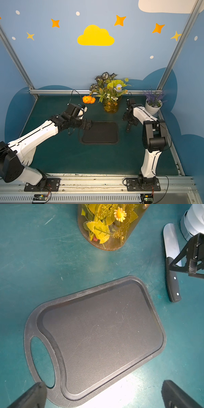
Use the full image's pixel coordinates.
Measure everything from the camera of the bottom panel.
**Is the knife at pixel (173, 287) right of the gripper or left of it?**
right

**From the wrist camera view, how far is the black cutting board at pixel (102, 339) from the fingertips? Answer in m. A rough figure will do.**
0.18 meters

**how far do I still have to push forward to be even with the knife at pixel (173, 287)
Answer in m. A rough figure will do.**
0.27 meters

